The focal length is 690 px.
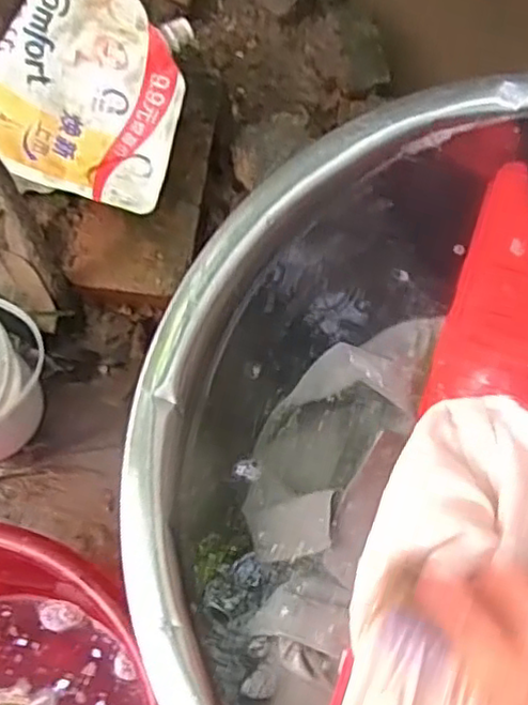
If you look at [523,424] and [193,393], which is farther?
[193,393]

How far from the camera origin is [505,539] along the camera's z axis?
408 mm

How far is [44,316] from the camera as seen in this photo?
2.217ft

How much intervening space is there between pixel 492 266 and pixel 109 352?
357 mm

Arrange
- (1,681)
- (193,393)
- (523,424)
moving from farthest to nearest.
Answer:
(1,681) > (193,393) > (523,424)

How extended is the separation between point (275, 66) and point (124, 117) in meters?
0.195

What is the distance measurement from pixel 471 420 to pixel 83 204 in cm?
43.0

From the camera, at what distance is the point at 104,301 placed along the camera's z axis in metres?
0.700

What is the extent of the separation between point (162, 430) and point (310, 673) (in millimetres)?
196

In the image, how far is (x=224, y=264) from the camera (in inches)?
21.19

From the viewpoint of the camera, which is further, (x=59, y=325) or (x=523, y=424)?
(x=59, y=325)

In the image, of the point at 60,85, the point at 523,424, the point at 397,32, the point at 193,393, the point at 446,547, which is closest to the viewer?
the point at 446,547

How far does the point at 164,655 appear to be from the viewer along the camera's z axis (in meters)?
0.425

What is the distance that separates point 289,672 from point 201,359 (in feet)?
0.753

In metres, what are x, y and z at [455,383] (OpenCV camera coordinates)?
(0.137, 0.022, 0.486)

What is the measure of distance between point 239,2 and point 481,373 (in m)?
0.527

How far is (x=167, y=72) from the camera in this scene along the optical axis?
2.226 ft

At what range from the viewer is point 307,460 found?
54.0cm

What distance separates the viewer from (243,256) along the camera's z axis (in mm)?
541

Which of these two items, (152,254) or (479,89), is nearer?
(479,89)

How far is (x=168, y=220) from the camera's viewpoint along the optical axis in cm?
68.4

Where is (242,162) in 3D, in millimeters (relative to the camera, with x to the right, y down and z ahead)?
(-15, -171, 705)

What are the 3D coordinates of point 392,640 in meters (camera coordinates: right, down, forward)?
(0.078, 0.177, 0.398)
